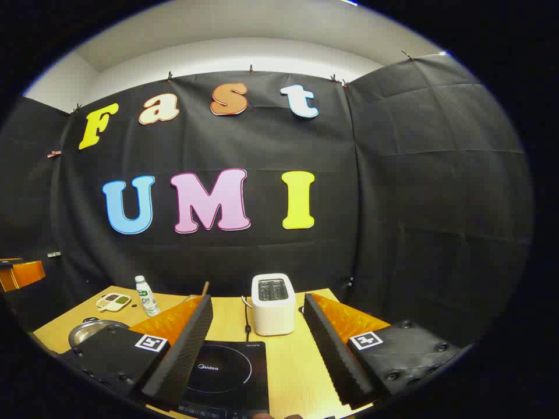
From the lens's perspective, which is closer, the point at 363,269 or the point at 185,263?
the point at 185,263

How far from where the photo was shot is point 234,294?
35.03 inches

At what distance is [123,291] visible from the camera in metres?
0.64

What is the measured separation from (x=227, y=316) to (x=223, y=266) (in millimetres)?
341

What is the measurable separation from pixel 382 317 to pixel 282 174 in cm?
106.6

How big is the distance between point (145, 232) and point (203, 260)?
0.36m

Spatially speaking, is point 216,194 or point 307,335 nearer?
point 307,335

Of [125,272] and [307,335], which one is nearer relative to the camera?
[307,335]

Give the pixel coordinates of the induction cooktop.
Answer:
(227,372)

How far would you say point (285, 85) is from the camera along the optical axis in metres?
1.01

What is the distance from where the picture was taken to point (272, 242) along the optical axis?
937mm

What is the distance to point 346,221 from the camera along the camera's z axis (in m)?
1.04

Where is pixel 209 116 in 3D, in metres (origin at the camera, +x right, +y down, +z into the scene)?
(-0.371, -0.597, 0.871)

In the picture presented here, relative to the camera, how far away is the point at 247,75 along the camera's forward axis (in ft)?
3.11

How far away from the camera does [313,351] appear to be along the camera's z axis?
374 mm

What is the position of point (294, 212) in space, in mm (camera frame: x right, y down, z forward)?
(80, 19, 961)

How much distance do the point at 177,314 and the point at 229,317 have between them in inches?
24.71

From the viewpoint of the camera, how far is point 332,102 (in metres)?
1.07
